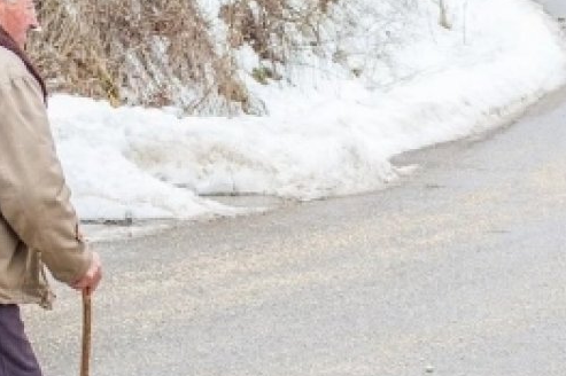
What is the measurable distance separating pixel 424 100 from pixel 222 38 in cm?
211

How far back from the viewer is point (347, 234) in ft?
30.1

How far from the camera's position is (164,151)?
10.3 m

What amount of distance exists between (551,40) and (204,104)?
7944 mm

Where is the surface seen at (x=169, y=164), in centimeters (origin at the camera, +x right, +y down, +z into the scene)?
(-83, -17, 1022)

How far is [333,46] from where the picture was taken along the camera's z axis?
642 inches

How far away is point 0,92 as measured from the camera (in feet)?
13.3

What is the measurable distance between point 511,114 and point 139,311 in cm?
791

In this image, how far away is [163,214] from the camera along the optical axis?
9399 mm

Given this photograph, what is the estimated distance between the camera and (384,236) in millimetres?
9158

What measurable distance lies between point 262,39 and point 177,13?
1962mm

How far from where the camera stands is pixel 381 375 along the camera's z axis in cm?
647

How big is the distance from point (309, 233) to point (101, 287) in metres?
1.90

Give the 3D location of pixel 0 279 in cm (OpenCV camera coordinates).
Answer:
(-83, 27, 413)

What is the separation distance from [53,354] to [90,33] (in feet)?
20.6

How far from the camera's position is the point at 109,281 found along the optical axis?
7877 millimetres

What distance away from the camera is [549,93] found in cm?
1590

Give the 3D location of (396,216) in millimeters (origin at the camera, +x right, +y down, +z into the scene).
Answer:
(794, 196, 9755)
